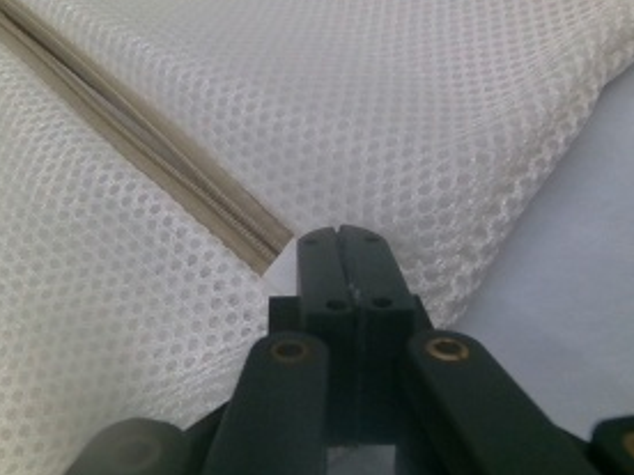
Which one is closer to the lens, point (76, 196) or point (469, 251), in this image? point (469, 251)
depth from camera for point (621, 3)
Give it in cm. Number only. 14.6
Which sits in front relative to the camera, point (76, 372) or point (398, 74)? point (76, 372)
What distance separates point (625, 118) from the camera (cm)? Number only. 13.8
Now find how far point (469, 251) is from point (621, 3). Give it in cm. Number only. 10.4
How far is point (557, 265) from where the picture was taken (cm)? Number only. 12.0
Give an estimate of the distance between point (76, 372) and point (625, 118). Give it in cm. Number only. 14.8
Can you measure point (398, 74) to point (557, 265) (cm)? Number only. 6.2
